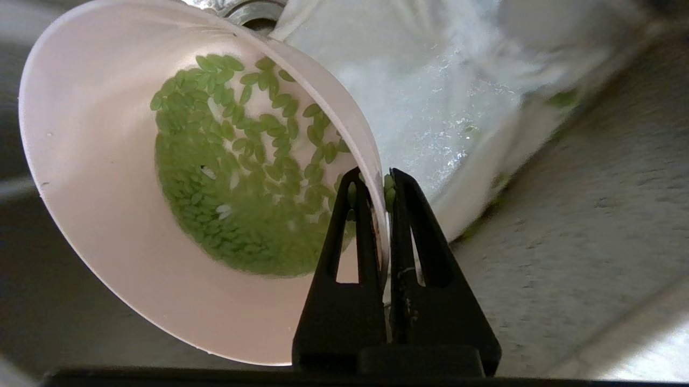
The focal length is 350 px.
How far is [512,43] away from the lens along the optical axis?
33.9 centimetres

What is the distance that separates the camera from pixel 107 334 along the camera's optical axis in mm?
322

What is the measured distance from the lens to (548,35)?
328 mm

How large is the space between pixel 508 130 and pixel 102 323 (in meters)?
0.439

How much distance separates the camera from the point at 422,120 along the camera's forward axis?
36.2cm

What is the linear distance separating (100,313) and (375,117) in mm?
330

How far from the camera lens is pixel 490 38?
33.8 cm

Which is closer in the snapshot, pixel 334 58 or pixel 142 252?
pixel 142 252

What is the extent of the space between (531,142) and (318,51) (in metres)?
0.232

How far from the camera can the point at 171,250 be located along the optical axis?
18.3cm

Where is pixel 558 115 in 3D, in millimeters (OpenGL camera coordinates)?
(209, 77, -336)

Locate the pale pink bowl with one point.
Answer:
(96, 161)

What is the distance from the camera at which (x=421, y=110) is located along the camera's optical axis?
0.360 meters

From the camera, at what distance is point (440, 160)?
0.371 m

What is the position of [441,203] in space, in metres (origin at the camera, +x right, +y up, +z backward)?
(0.104, -0.010, -0.375)

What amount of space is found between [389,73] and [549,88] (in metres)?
0.157

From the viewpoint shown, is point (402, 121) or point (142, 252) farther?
point (402, 121)

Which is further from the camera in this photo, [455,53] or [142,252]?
[455,53]
